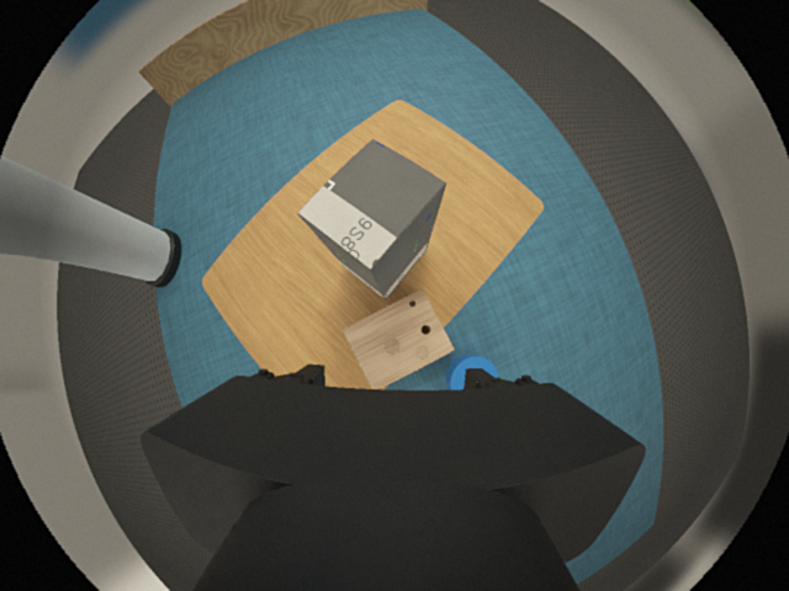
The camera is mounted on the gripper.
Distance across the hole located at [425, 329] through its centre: 0.4 in
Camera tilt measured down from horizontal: 82 deg
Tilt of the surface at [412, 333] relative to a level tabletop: 0 deg
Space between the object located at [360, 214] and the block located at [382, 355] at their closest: 0.3 in
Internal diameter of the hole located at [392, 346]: 0.6 in
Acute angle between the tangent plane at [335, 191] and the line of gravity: 90 deg
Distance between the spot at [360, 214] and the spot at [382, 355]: 5.7 in
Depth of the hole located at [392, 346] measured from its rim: 0.2 in
